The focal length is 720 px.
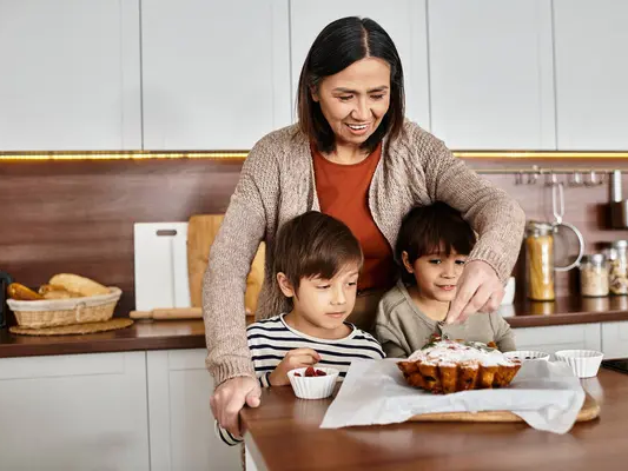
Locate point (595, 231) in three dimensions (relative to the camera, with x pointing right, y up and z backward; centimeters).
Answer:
(111, 2, -285)

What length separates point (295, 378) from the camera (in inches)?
40.2

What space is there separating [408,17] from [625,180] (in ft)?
3.85

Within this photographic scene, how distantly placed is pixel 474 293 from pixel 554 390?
0.17 meters

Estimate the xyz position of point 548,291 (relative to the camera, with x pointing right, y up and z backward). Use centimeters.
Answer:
(84, -20, -258)

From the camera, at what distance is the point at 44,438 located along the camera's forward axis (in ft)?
6.28

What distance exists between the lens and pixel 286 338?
1.47 meters

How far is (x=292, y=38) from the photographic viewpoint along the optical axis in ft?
7.63

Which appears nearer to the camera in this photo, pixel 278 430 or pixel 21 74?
pixel 278 430

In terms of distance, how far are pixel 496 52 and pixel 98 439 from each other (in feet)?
5.78

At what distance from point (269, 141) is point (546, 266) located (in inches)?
57.1

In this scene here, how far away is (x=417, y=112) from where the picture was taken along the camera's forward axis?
7.93 ft

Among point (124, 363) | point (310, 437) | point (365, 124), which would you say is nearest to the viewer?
point (310, 437)

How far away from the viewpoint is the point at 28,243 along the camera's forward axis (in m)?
2.41

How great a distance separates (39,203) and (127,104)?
0.49m

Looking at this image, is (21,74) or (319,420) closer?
(319,420)

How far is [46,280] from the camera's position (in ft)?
7.93

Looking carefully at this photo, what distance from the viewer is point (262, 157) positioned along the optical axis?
4.83ft

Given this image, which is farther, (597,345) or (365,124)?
(597,345)

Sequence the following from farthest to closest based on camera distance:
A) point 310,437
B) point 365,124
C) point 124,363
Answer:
point 124,363 > point 365,124 > point 310,437

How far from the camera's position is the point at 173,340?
1961 mm

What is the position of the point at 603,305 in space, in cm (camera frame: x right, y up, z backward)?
(97, -23, -241)

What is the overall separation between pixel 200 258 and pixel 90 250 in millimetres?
390
